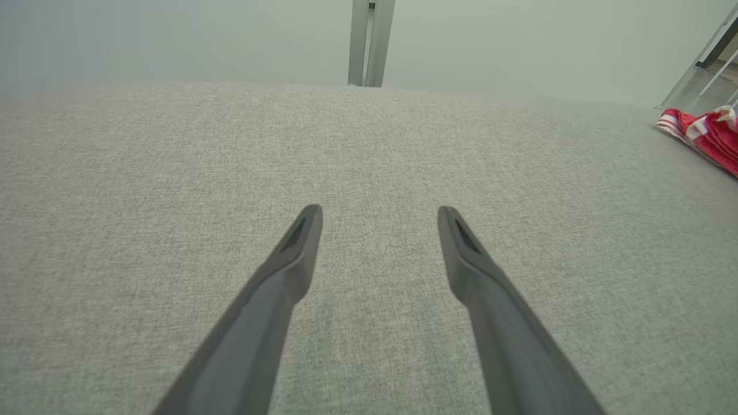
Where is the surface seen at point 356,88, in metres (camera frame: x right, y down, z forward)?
(-0.014, -0.142, 0.337)

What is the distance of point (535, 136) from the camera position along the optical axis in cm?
28.2

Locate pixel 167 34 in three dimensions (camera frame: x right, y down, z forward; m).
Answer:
(-0.371, -0.319, 0.508)

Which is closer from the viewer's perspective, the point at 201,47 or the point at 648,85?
the point at 201,47

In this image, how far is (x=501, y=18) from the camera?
22.87 inches

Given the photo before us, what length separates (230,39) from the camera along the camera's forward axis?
535 millimetres

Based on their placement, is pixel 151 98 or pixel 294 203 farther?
pixel 151 98

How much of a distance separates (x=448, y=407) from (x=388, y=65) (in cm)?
63.5

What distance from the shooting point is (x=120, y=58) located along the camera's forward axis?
20.39 inches

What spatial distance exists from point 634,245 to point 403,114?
0.692 ft

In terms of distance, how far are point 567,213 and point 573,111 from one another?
0.24 m

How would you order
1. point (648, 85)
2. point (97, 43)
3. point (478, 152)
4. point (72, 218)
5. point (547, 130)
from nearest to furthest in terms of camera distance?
point (72, 218)
point (478, 152)
point (547, 130)
point (97, 43)
point (648, 85)

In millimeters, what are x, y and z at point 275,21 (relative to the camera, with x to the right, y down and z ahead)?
(-177, -352, 528)

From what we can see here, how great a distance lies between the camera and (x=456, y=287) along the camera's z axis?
8.3cm

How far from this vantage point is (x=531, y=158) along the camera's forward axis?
0.25 meters

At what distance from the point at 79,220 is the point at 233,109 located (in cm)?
14.4

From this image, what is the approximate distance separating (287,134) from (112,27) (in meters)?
0.53

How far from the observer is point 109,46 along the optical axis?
1.646ft

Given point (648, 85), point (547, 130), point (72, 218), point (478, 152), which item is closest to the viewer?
point (72, 218)

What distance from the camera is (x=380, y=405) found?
0.11 m

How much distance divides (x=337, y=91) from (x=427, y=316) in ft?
0.86

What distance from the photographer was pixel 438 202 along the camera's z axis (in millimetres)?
194

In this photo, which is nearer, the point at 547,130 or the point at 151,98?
the point at 151,98
